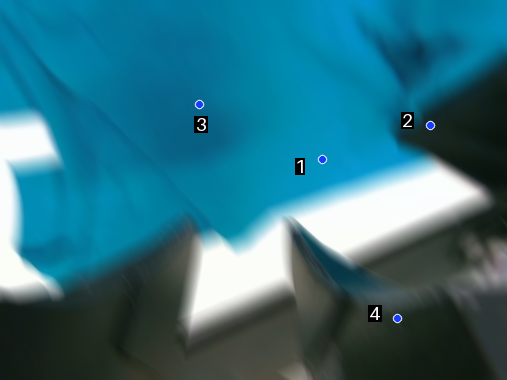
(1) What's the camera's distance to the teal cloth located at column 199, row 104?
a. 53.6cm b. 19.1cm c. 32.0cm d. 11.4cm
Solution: b
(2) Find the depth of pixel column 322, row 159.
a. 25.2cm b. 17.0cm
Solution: a
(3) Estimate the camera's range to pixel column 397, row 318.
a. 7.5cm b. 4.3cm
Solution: b
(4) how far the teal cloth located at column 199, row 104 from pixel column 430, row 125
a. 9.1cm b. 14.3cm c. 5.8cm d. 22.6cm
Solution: b
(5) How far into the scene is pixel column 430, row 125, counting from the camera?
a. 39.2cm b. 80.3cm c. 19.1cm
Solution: c
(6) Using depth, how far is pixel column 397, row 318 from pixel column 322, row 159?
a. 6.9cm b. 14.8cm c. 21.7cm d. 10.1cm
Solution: c
